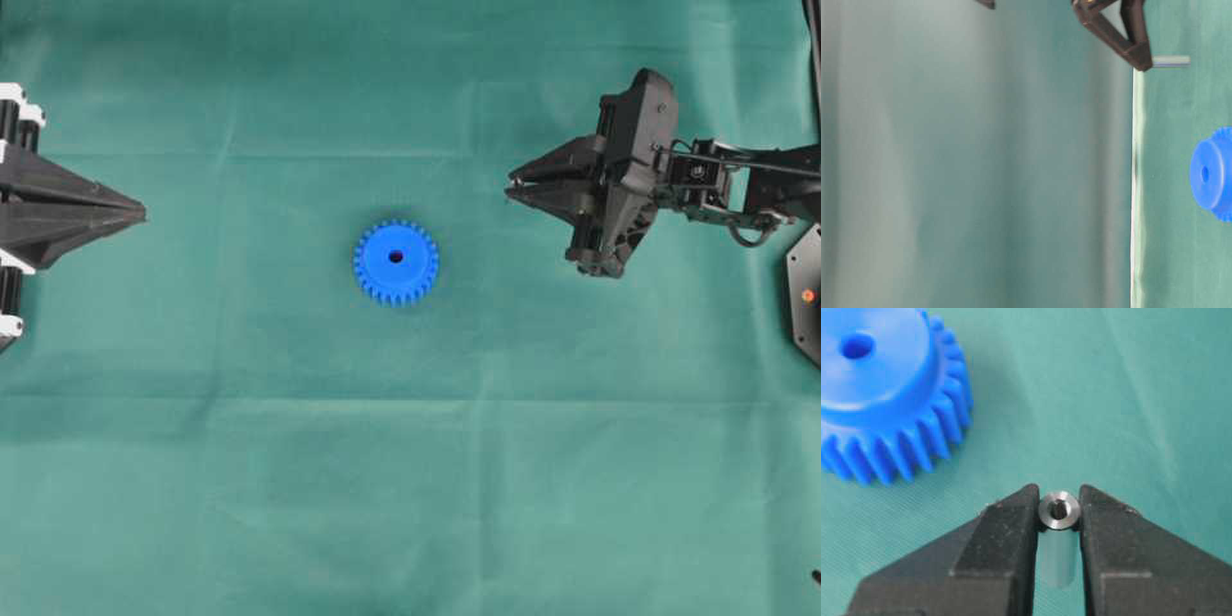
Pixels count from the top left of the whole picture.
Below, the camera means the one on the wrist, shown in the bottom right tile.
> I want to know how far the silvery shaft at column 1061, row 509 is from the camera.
about 14 centimeters
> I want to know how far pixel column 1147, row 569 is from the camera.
about 10 centimeters
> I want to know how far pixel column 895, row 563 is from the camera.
about 10 centimeters
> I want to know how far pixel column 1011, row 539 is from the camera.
about 11 centimeters
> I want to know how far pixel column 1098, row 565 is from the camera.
about 11 centimeters
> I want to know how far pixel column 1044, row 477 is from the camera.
about 26 centimeters
